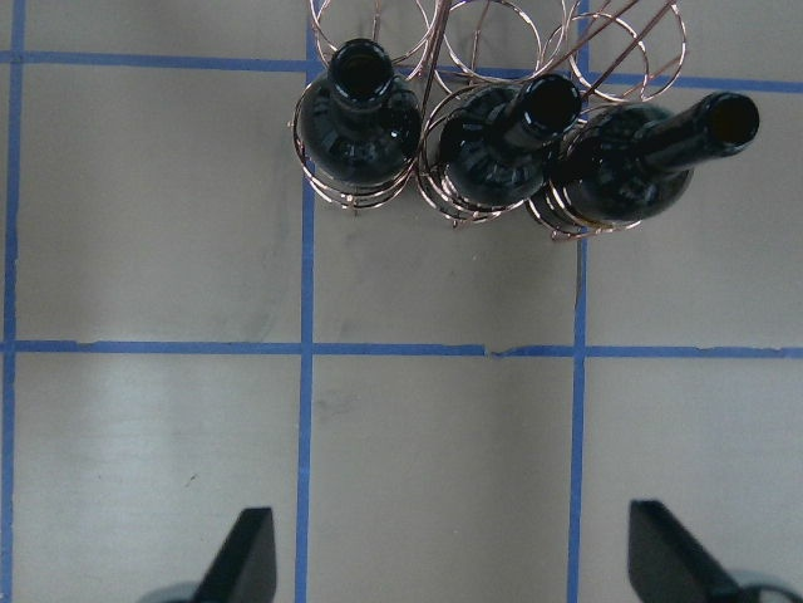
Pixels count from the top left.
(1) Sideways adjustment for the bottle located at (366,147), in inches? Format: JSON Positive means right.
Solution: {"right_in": -1.3}
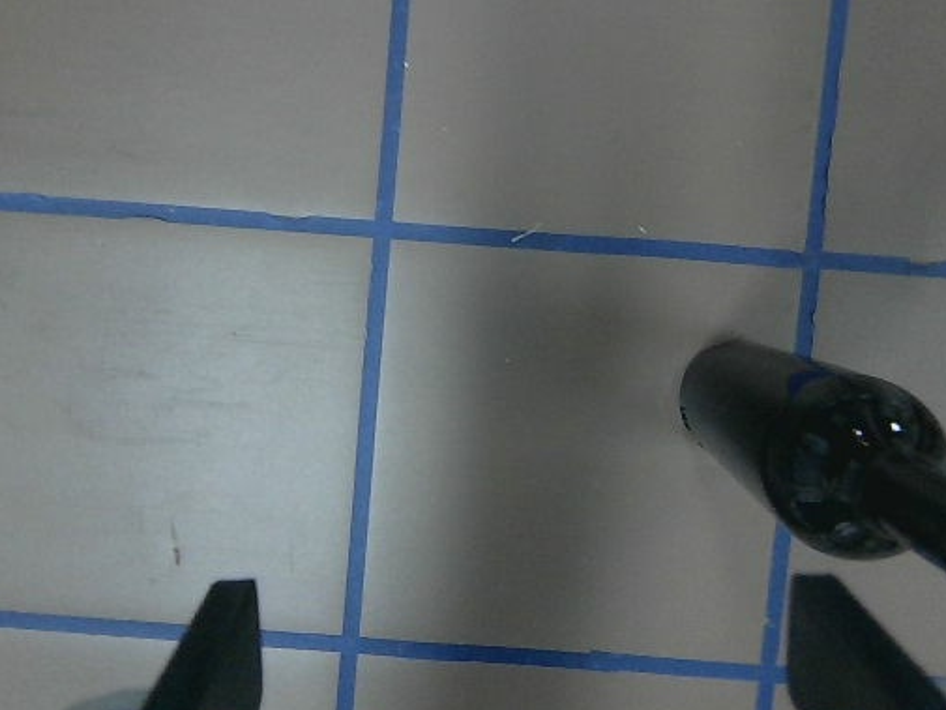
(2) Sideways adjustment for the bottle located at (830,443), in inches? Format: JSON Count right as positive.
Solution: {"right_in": 5.1}
